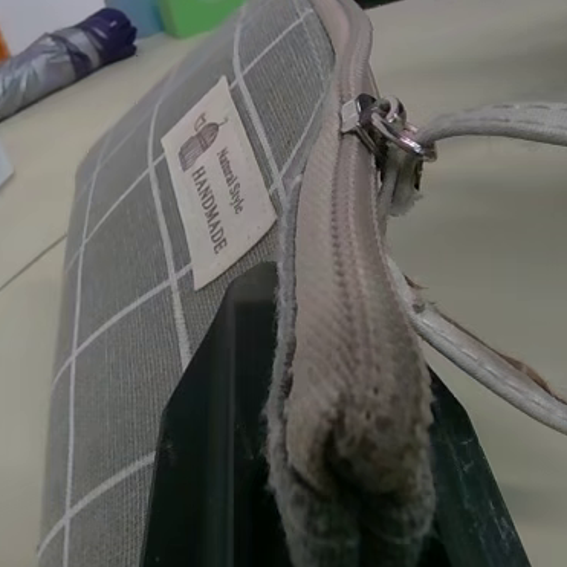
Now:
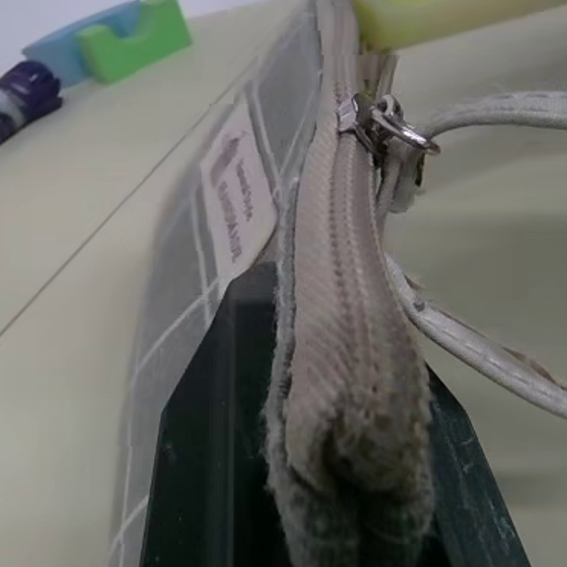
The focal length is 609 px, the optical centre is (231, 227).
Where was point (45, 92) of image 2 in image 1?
[121, 39]
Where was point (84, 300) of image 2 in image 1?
hidden
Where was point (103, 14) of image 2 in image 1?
out of view
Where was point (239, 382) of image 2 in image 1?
on the gripper
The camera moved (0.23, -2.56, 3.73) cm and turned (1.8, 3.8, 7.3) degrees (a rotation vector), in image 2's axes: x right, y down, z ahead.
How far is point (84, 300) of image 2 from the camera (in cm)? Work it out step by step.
In image 1: hidden, so can't triangulate
Estimated depth ~ 26.6 cm
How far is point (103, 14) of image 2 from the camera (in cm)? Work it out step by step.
In image 1: out of view, so can't triangulate
Estimated depth ~ 64.9 cm
